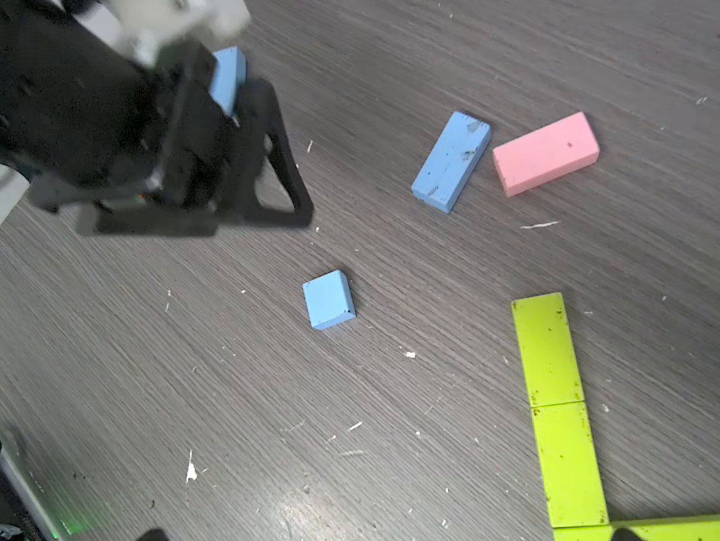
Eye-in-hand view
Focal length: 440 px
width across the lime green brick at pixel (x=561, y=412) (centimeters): 3.0
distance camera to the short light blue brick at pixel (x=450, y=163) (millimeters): 302
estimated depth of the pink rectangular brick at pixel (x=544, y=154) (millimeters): 283
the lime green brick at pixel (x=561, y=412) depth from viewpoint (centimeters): 24.9
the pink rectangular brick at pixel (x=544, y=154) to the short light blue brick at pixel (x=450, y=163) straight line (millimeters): 61
